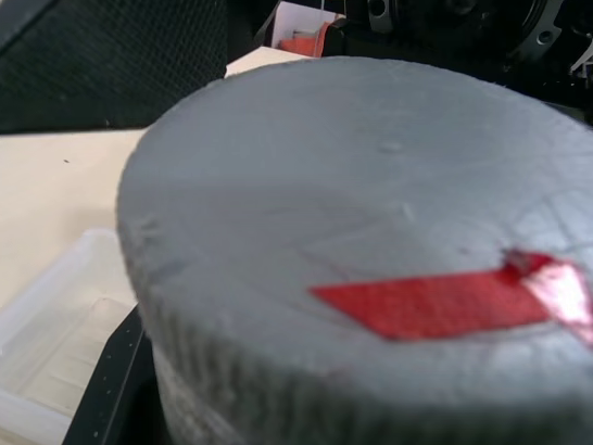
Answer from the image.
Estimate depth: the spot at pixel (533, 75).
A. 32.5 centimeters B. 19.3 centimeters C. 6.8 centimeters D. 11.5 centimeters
D.
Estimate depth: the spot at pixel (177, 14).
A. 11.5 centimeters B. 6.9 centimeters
B.
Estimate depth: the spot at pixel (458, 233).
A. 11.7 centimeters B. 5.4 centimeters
B.
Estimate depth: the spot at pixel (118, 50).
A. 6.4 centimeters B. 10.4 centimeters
A.
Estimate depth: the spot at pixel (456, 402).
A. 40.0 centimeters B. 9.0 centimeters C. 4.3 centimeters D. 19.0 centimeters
C.
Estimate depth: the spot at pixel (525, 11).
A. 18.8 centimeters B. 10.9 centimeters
B.
